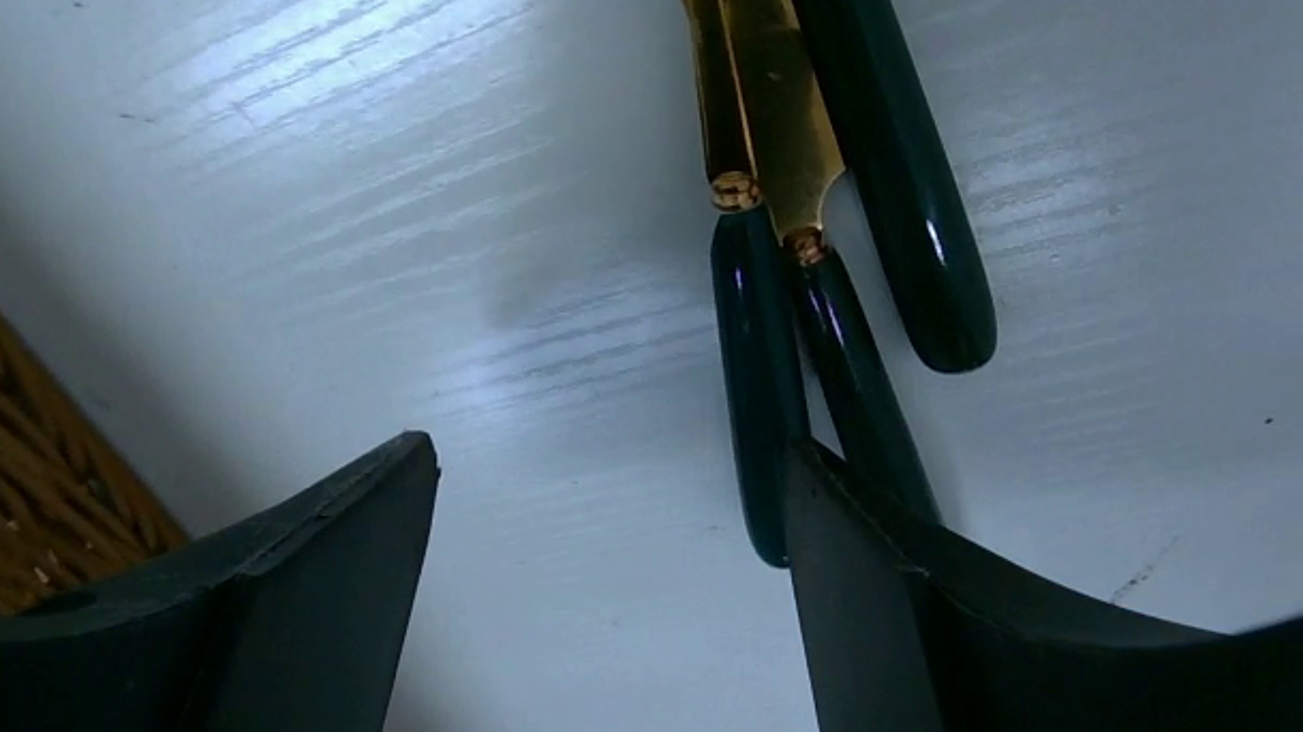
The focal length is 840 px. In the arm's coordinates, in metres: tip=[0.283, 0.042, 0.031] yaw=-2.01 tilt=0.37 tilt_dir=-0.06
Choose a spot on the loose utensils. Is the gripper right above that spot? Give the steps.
Loose utensils: pixel (876, 138)
Spot straight below the gripper: (623, 388)
Gap right in the picture ≈ 0.041 m
Gap up in the picture ≈ 0.054 m
Picture right, in the arm's axes = (cos(yaw), sin(yaw)) = (cos(-2.01), sin(-2.01)) = (-0.425, -0.905)
Picture up, in the arm's axes = (-sin(yaw), cos(yaw)) = (0.905, -0.425)
Move = gap right × picture right + gap up × picture up = 0.041 × (-0.425, -0.905) + 0.054 × (0.905, -0.425) = (0.031, -0.060) m
Goal = tip + move = (0.283, 0.042) + (0.031, -0.060) = (0.314, -0.018) m
Length of the move = √(0.031² + (-0.060)²) = 0.068 m
Lined up (within 0.02 m)? 0.068 ≥ 0.02, so no
